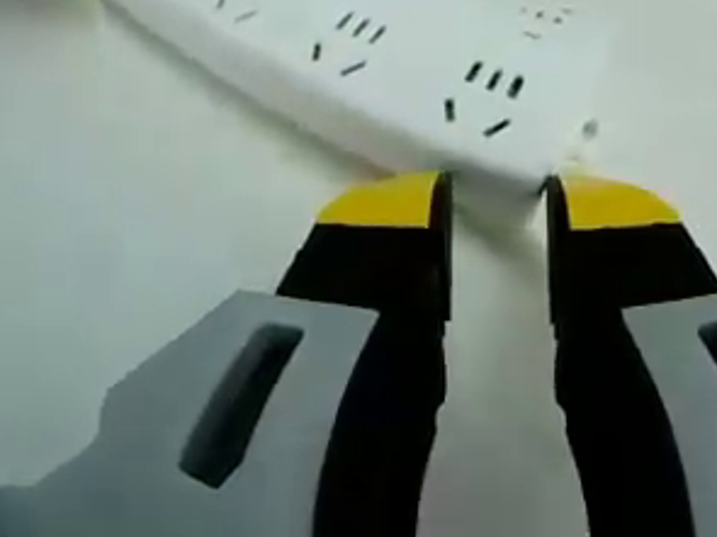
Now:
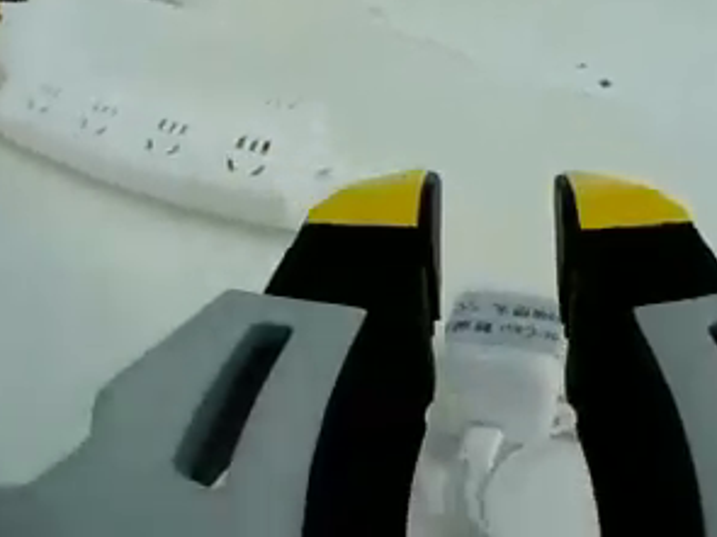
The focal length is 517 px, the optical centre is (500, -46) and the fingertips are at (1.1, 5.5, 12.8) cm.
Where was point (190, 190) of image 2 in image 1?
[365, 134]
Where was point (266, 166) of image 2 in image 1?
[513, 119]
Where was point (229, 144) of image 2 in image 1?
[454, 73]
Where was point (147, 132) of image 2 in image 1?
[317, 32]
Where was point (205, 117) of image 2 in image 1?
[416, 20]
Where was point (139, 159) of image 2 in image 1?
[300, 70]
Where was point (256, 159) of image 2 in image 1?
[499, 104]
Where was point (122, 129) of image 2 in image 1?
[279, 20]
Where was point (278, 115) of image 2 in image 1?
[544, 31]
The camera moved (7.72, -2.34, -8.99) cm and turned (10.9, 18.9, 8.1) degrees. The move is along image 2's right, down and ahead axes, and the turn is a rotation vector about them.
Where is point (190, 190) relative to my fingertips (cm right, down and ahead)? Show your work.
Same point in image 1: (365, 134)
Lens distortion: too large to triangulate
Depth by eye ≈ 19.2 cm
Right of the camera ≈ -14.5 cm
Down from the camera ≈ 11.1 cm
Offset = (right, down, depth) - fingertips = (-14.5, 11.1, 19.2) - (1.1, 5.5, 12.8) = (-15.6, 5.6, 6.4) cm
Is that point where the fingertips would close? no
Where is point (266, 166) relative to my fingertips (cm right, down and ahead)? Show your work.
Same point in image 1: (513, 119)
Lens distortion: too large to triangulate
Depth by eye ≈ 21.2 cm
Right of the camera ≈ -11.1 cm
Down from the camera ≈ 10.1 cm
Offset = (right, down, depth) - fingertips = (-11.1, 10.1, 21.2) - (1.1, 5.5, 12.8) = (-12.2, 4.6, 8.4) cm
Is that point where the fingertips would close? no
